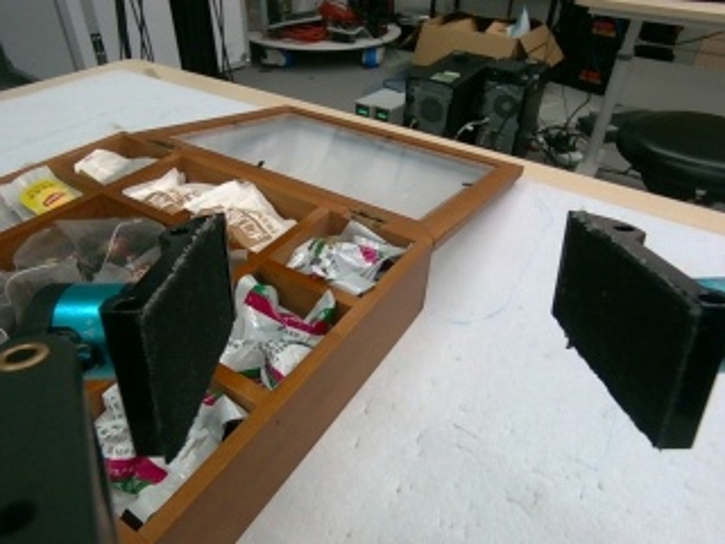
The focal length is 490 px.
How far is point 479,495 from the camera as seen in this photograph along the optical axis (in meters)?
0.209

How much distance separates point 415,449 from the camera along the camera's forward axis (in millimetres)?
225

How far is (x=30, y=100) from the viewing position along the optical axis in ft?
1.822

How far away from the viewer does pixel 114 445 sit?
0.546 feet

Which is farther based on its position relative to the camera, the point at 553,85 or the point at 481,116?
the point at 553,85

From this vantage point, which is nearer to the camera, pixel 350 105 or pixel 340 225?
pixel 340 225

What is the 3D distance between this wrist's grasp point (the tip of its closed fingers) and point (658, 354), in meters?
0.053

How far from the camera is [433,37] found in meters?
2.377

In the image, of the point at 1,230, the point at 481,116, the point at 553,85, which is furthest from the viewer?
the point at 553,85

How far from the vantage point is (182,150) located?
342 mm

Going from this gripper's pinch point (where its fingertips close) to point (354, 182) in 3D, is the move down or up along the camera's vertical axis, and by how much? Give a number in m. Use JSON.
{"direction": "up", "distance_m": 0.082}

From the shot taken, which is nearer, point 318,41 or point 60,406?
point 60,406

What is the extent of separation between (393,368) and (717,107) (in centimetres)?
171.1

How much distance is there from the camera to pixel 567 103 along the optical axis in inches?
91.81

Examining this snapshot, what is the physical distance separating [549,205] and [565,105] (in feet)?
7.189

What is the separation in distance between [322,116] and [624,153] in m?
0.809

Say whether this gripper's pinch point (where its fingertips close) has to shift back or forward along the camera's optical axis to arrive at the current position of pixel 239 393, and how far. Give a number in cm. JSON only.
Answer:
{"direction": "forward", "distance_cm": 7.1}

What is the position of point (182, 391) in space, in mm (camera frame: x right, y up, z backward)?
(-31, -20, -84)

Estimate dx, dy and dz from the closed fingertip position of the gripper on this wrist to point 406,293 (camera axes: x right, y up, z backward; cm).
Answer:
(1.6, -0.5, -14.6)

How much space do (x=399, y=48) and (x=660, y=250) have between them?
2.967 m

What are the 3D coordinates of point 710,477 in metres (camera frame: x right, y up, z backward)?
(0.154, -0.091, -0.219)

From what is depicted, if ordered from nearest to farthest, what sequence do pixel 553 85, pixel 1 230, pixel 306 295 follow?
1. pixel 306 295
2. pixel 1 230
3. pixel 553 85

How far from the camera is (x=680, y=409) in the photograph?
0.077 meters

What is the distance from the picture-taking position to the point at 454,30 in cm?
231.9

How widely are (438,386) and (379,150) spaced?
0.904 ft

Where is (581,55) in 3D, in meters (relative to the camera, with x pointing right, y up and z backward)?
(1.113, 1.103, -2.509)

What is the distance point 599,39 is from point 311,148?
8.226ft
